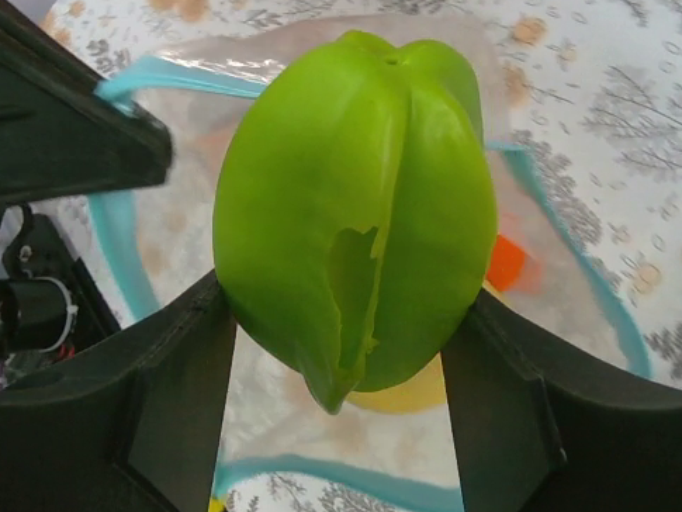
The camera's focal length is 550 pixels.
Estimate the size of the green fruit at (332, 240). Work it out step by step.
Real size ≈ 6.9 cm
Edge pixels: (245, 330), (477, 92)
Size in pixels = √((477 - 245)² + (330 - 92)²) = 332 px
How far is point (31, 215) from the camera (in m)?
0.527
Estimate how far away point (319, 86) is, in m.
0.091
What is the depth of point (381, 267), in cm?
9.9
